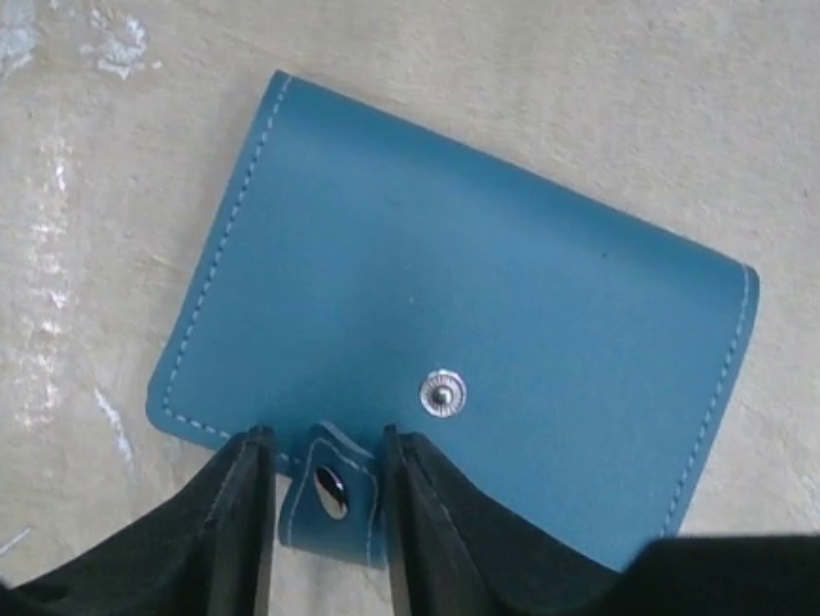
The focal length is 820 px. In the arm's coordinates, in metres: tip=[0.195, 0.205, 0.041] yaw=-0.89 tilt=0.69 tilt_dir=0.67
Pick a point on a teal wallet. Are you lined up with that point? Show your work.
Teal wallet: pixel (429, 295)
Where the gripper would land if lowered vertically: (328, 456)
Gap right in the image ≈ 0.019 m
Gap up in the image ≈ 0.030 m
Image right, in the arm's axes = (cos(yaw), sin(yaw)) = (cos(-0.89), sin(-0.89)) = (0.629, -0.777)
Image up, in the arm's axes = (-sin(yaw), cos(yaw)) = (0.777, 0.629)
Move = gap right × image right + gap up × image up = 0.019 × (0.629, -0.777) + 0.030 × (0.777, 0.629) = (0.035, 0.004) m
Target = tip + move = (0.195, 0.205) + (0.035, 0.004) = (0.230, 0.209) m
Length of the move = √(0.035² + 0.004²) = 0.035 m
Lined up (within 0.02 m)? 0.035 ≥ 0.02, so no
